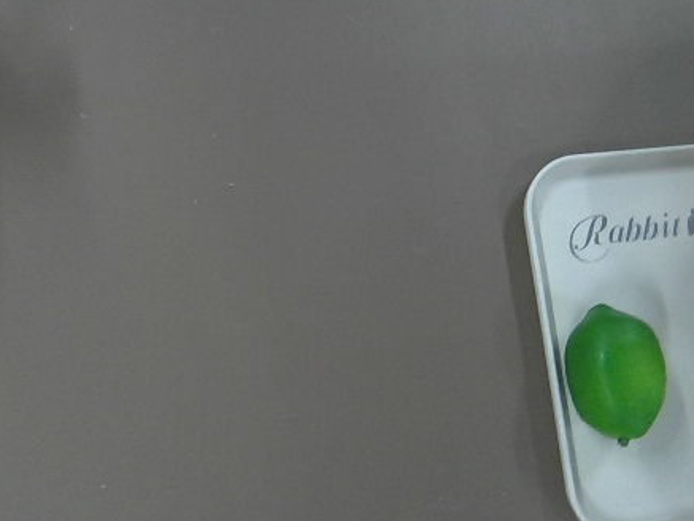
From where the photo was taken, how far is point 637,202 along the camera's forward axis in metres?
0.456

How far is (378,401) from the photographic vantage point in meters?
0.413

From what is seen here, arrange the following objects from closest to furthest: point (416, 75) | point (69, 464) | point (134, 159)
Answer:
point (69, 464) → point (134, 159) → point (416, 75)

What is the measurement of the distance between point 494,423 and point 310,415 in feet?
0.345

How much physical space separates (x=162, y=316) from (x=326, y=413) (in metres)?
0.104

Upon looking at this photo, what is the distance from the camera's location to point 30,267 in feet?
1.283

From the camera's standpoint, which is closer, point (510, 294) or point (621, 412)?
point (621, 412)

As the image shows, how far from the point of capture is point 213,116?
0.420 m

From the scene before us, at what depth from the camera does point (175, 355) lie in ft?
1.304

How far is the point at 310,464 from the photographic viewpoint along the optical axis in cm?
40.2

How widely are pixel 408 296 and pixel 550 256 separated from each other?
0.294 feet

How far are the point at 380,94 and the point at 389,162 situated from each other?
0.042 metres

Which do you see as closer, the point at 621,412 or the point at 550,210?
the point at 621,412

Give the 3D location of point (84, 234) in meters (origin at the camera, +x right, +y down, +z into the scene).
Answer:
(-0.143, -0.014, 0.398)

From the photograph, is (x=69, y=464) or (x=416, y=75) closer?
(x=69, y=464)

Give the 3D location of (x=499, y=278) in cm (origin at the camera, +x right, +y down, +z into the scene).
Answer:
(8.9, 1.1, 43.5)

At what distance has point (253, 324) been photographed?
0.407 meters

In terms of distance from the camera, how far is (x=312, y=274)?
1.367 ft

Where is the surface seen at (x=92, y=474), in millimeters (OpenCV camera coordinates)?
(-132, 111, 382)

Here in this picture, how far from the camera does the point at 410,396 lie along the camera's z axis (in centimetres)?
41.6

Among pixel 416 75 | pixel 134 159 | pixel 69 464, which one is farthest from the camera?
pixel 416 75

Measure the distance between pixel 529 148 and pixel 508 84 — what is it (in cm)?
4.1

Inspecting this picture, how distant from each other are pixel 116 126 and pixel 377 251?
6.41 inches
